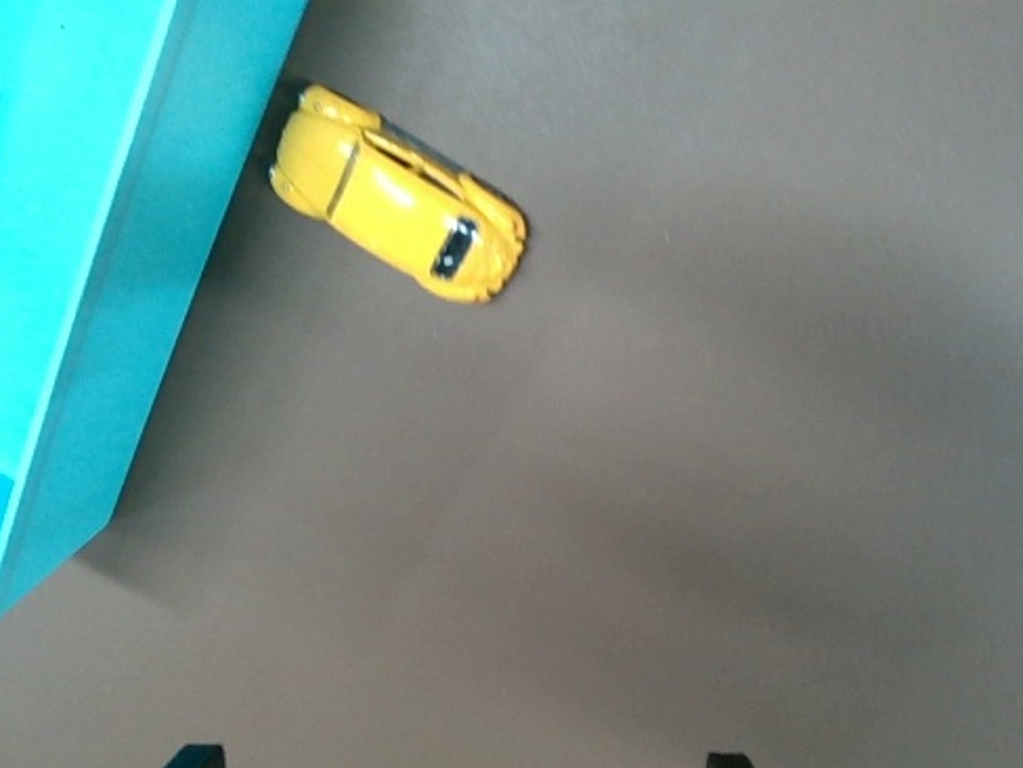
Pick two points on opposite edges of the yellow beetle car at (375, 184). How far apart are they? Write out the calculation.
Actual size ≈ 10.6 cm
Edges: (283, 129), (515, 269)
Apparent size = √((515 − 283)² + (269 − 129)²) = 271 px
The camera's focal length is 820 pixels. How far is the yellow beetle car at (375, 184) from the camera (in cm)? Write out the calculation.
Depth = focal length × actual size ÷ apparent size = 820 × 10.6 ÷ 271 = 32.1 cm
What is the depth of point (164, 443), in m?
0.41
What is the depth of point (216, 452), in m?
0.40
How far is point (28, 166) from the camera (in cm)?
36.5
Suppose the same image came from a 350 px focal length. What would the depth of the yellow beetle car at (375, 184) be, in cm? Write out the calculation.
Depth = focal length × actual size ÷ apparent size = 350 × 10.6 ÷ 271 = 13.7 cm
